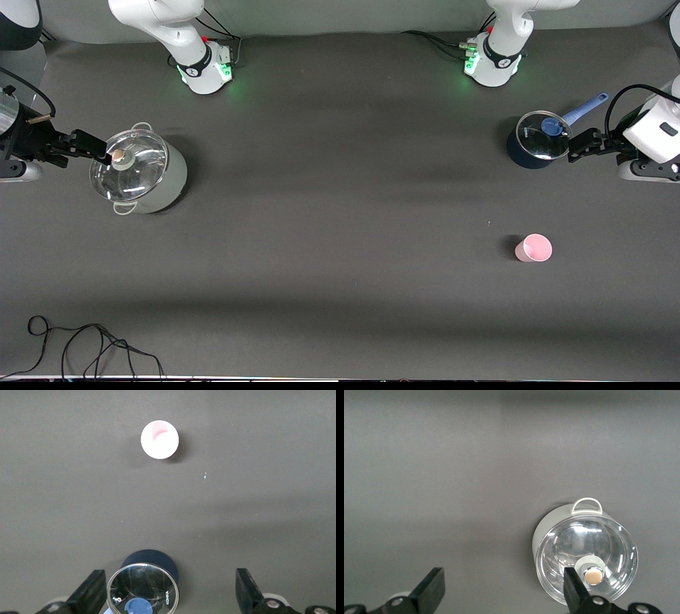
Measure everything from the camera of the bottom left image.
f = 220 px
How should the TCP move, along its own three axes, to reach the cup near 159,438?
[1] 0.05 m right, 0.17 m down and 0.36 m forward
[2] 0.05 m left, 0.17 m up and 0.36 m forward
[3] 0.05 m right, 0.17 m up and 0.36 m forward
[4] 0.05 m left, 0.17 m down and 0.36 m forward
2
